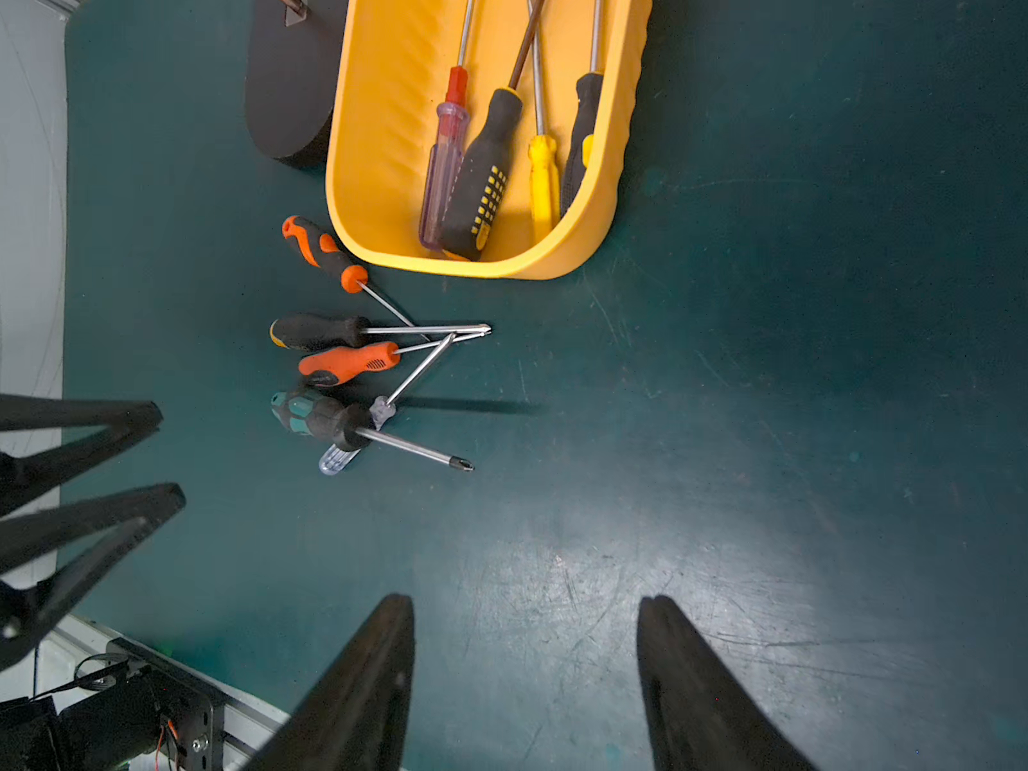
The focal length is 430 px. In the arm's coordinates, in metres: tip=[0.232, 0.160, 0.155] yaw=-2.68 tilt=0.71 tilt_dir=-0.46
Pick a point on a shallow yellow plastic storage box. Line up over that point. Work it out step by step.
Shallow yellow plastic storage box: at (402, 38)
Spot straight below the gripper: (639, 505)
Gap right in the picture ≈ -0.128 m
Gap up in the picture ≈ 0.258 m
Picture right, in the arm's axes = (cos(yaw), sin(yaw)) = (cos(-2.68), sin(-2.68)) = (-0.895, -0.445)
Picture up, in the arm's axes = (-sin(yaw), cos(yaw)) = (0.445, -0.895)
Move = gap right · picture right + gap up · picture up = -0.128 · (-0.895, -0.445) + 0.258 · (0.445, -0.895) = (0.229, -0.174) m
New position = tip + move = (0.232, 0.160) + (0.229, -0.174) = (0.461, -0.014) m
Length of the move = √(0.229² + (-0.174)²) = 0.288 m
Lined up before the move (within 0.02 m)? 0.288 ≥ 0.02, so no
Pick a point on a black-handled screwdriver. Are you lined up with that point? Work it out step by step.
Black-handled screwdriver: at (479, 186)
Spot straight below the gripper: (639, 505)
Gap right in the picture ≈ -0.084 m
Gap up in the picture ≈ 0.169 m
Picture right, in the arm's axes = (cos(yaw), sin(yaw)) = (cos(-2.68), sin(-2.68)) = (-0.895, -0.445)
Picture up, in the arm's axes = (-sin(yaw), cos(yaw)) = (0.445, -0.895)
Move = gap right · picture right + gap up · picture up = -0.084 · (-0.895, -0.445) + 0.169 · (0.445, -0.895) = (0.150, -0.114) m
New position = tip + move = (0.232, 0.160) + (0.150, -0.114) = (0.382, 0.046) m
Length of the move = √(0.150² + (-0.114)²) = 0.188 m
Lined up (within 0.02 m)? 0.188 ≥ 0.02, so no
